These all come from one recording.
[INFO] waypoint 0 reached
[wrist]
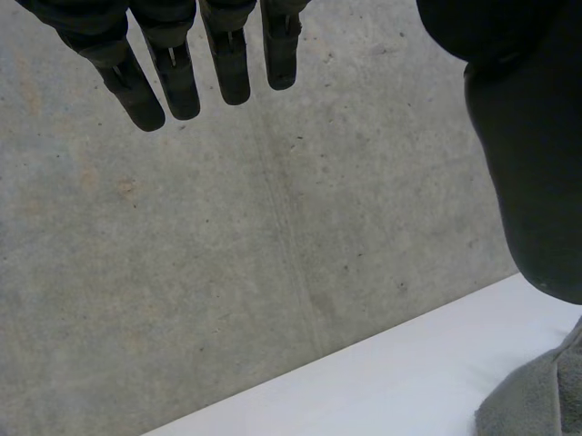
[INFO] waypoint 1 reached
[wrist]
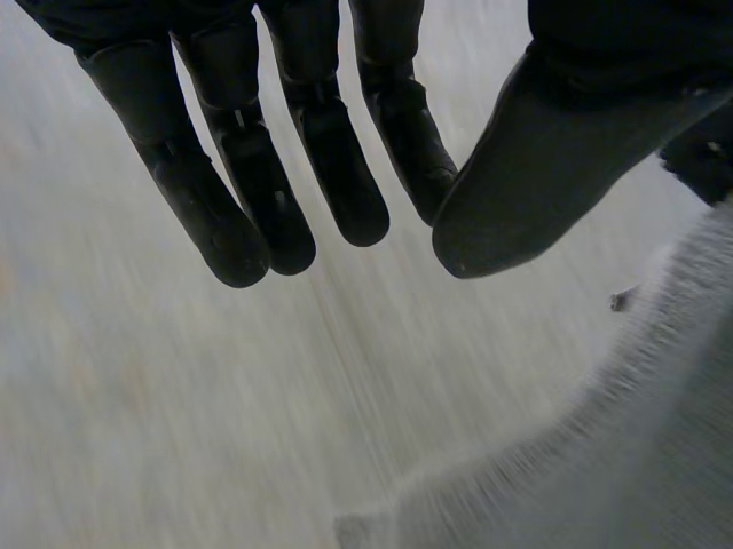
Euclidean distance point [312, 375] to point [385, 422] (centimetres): 12
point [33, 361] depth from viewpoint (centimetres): 51
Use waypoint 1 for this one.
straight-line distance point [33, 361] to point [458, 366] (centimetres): 53
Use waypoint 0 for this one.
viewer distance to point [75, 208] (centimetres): 58
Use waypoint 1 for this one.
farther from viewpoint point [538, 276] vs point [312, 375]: point [538, 276]
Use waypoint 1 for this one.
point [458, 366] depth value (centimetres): 64
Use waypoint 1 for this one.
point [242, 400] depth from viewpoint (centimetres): 55
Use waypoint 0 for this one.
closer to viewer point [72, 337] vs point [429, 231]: point [72, 337]
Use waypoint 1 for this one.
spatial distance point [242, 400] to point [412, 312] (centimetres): 26
